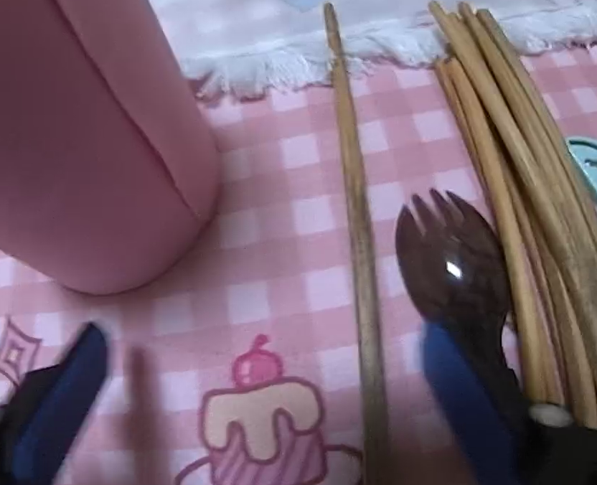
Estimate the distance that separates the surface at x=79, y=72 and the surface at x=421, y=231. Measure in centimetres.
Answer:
approximately 10.4 cm
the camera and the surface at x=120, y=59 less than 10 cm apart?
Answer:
yes
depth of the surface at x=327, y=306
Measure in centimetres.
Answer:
approximately 13.1 cm
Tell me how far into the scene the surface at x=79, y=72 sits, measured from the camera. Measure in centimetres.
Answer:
approximately 6.8 cm
